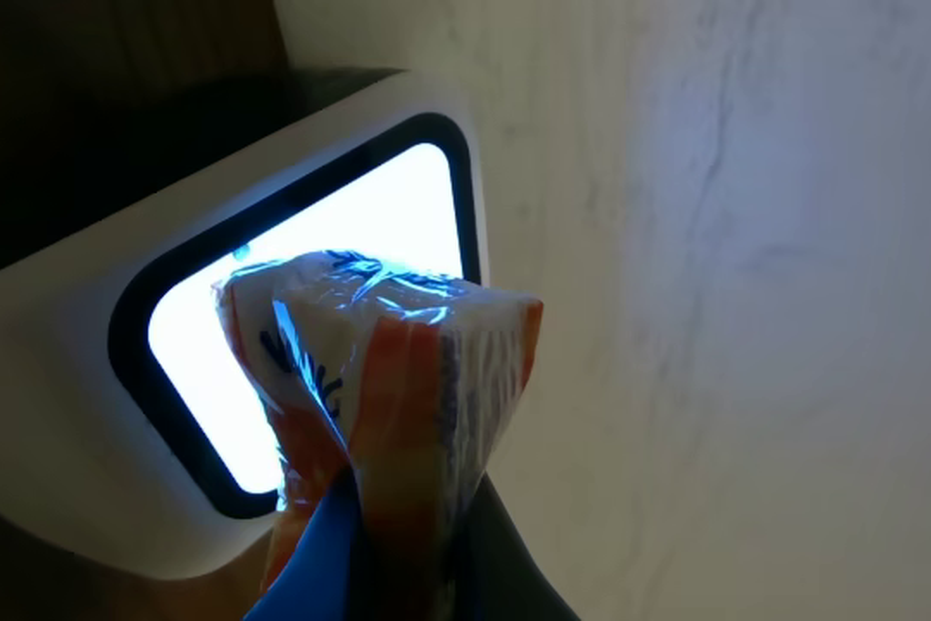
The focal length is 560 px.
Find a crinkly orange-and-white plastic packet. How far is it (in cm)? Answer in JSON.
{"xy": [383, 352], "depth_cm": 7.0}
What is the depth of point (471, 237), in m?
0.142
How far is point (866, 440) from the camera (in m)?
0.185
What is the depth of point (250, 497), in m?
0.125
